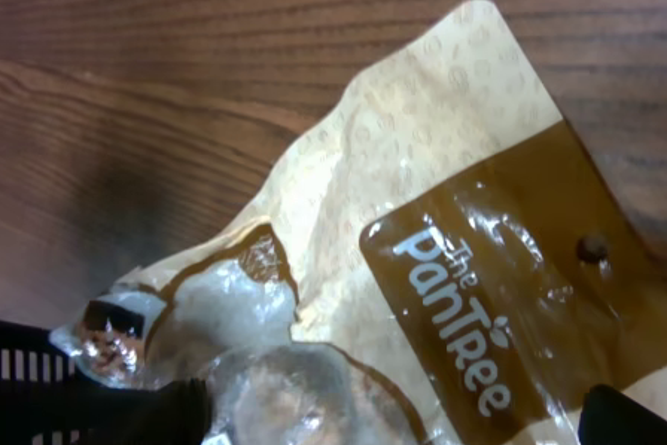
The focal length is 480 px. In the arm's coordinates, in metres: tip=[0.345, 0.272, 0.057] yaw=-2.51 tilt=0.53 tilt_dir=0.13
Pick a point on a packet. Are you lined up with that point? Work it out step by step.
Packet: pixel (426, 262)
Spot straight below the gripper: (474, 325)
Gap right in the picture ~ -0.015 m
Gap up in the picture ~ 0.016 m
Picture right, in the arm's axes = (cos(yaw), sin(yaw)) = (cos(-2.51), sin(-2.51)) = (-0.807, -0.590)
Picture up, in the arm's axes = (-sin(yaw), cos(yaw)) = (0.590, -0.807)
Move = gap right * picture right + gap up * picture up = -0.015 * (-0.807, -0.590) + 0.016 * (0.590, -0.807) = (0.022, -0.004) m
Target = tip + move = (0.345, 0.272) + (0.022, -0.004) = (0.367, 0.268) m
Length of the move = sqrt(0.022**2 + (-0.004)**2) = 0.022 m
Lined up (within 0.02 m)? 0.022 >= 0.02, so no
